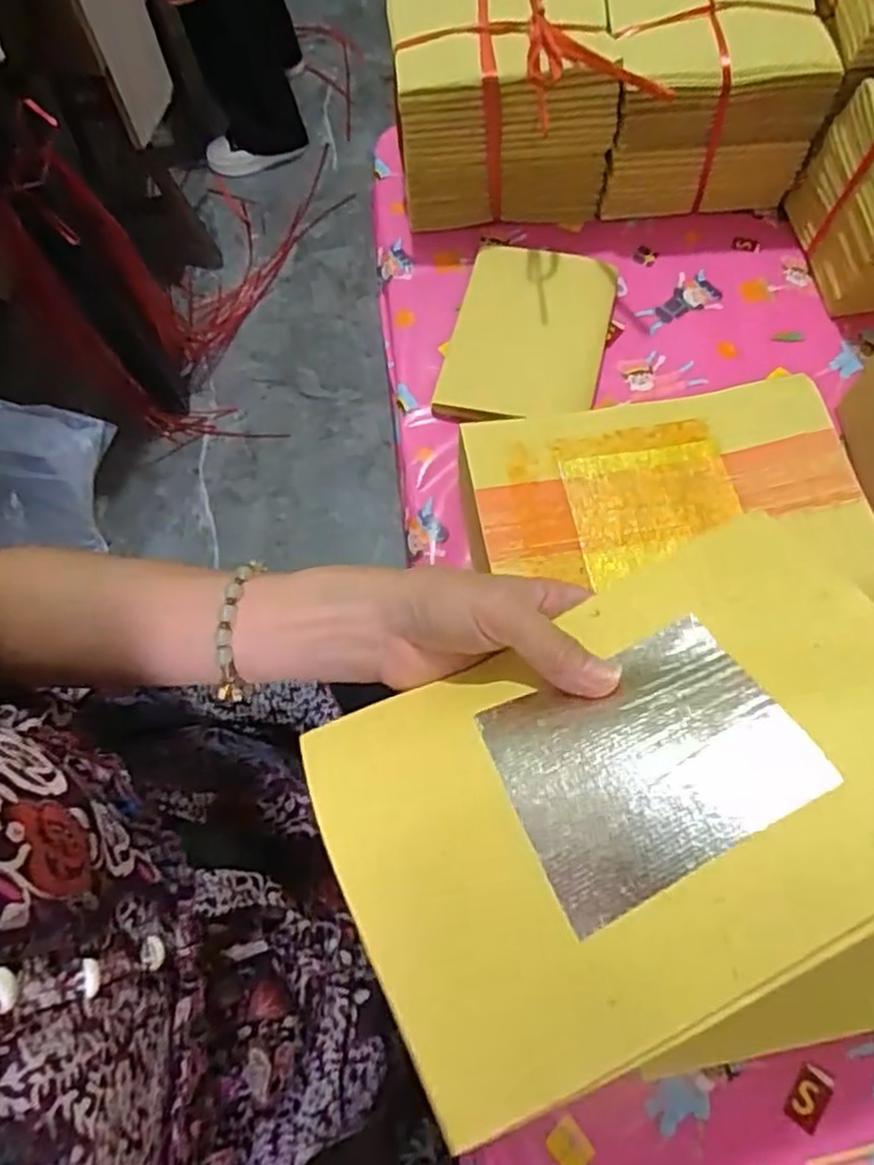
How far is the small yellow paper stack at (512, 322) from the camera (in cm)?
57.5
